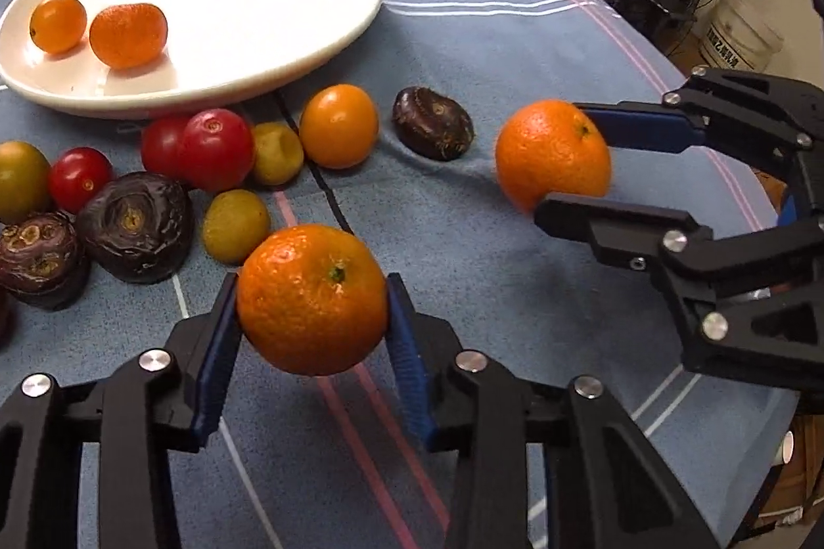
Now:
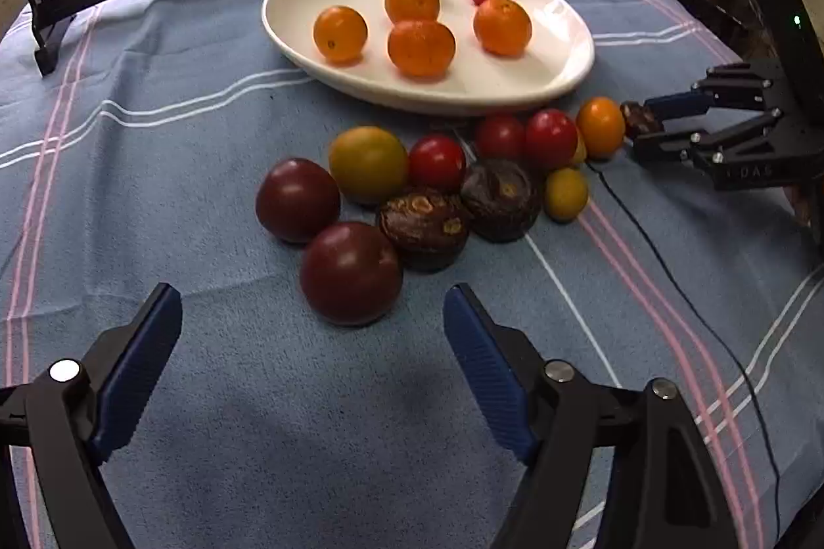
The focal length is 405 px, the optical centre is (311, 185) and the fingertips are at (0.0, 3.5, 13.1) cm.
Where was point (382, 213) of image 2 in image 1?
out of view
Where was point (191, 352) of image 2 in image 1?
out of view
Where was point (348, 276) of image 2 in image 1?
out of view
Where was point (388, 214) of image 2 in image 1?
[0, 244]
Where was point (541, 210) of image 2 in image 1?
[197, 245]
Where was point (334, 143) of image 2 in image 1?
out of view
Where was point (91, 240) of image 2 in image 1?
out of view
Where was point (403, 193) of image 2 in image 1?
[25, 219]
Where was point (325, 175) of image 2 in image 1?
out of view
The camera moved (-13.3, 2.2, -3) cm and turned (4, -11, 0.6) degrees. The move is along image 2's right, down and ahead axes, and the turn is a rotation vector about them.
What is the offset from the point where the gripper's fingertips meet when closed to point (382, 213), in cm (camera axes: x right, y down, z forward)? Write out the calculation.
In image 1: out of view, so can't triangulate
Depth: about 17.8 cm
Right of the camera = (x - centre x) * depth / focal length = (382 - 311) * 17.8 / 405 = 3.1 cm
Down from the camera = (y - centre y) * depth / focal length = (213 - 185) * 17.8 / 405 = 1.2 cm
From the fingertips = (right, down, depth) - fingertips = (3.1, 1.2, 17.8) - (0.0, 3.5, 13.1) = (3.1, -2.3, 4.7) cm
Would closing now pinch that exact spot? no
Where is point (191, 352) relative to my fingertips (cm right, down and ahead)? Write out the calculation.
In image 1: out of view, so can't triangulate
Depth: about 16.2 cm
Right of the camera: about -5.3 cm
Down from the camera: about 7.4 cm
From the fingertips = (right, down, depth) - fingertips = (-5.3, 7.4, 16.2) - (0.0, 3.5, 13.1) = (-5.3, 3.9, 3.1) cm
Would closing now pinch that exact spot? no
